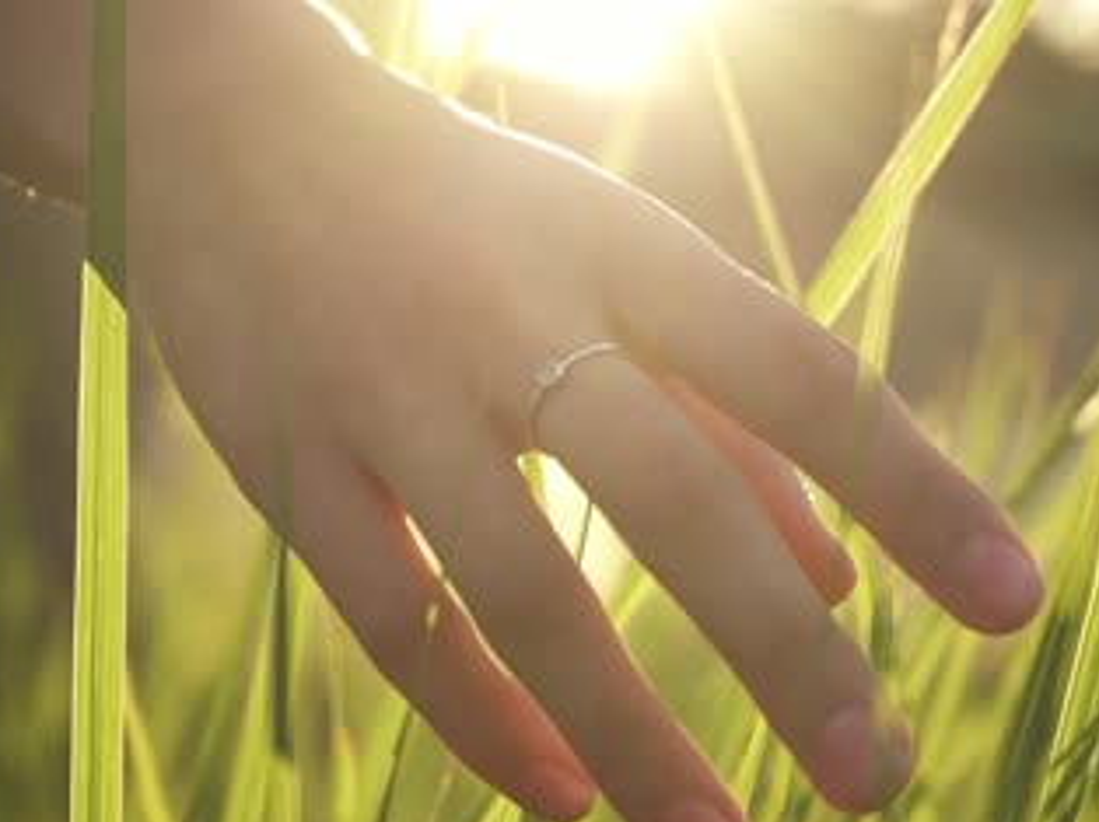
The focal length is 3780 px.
[INFO] the silver ring depth (from camera) (centimeters): 54.3
[INFO] range to point 253,397 (centimeters): 56.9
[INFO] depth of point 785,592 (centimeters): 53.2
[INFO] camera range to point 652,792 (centimeters): 54.3
